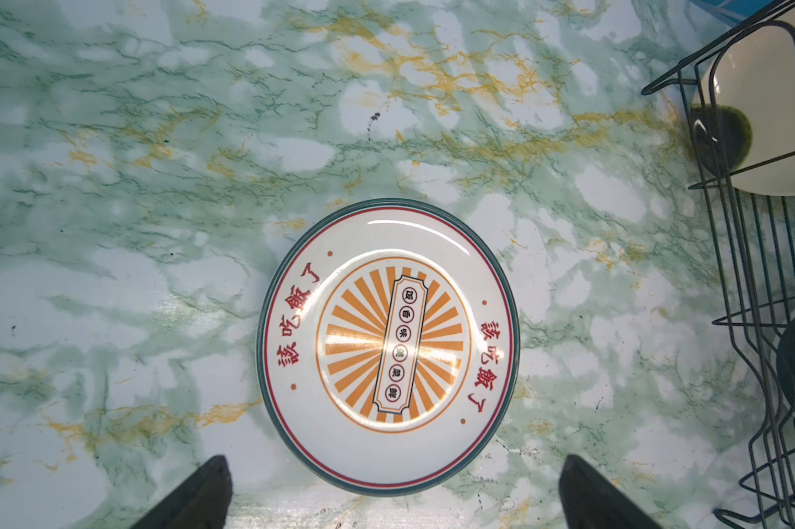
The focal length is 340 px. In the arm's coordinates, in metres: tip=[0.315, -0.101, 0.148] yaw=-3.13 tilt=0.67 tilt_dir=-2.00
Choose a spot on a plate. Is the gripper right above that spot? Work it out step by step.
Plate: at (390, 335)
Going straight down, the gripper lands at: (322, 393)
Gap right in the picture ~ 0.045 m
Gap up in the picture ~ 0.034 m
Picture right, in the arm's axes = (cos(yaw), sin(yaw)) = (cos(-3.13), sin(-3.13)) = (-1.000, -0.012)
Picture up, in the arm's axes = (-sin(yaw), cos(yaw)) = (0.012, -1.000)
Move = gap right * picture right + gap up * picture up = 0.045 * (-1.000, -0.012) + 0.034 * (0.012, -1.000) = (-0.045, -0.035) m
Goal = tip + move = (0.315, -0.101) + (-0.045, -0.035) = (0.270, -0.136) m
Distance to move = sqrt((-0.045)**2 + (-0.035)**2) = 0.057 m
Lined up (within 0.02 m)? 0.057 >= 0.02, so no
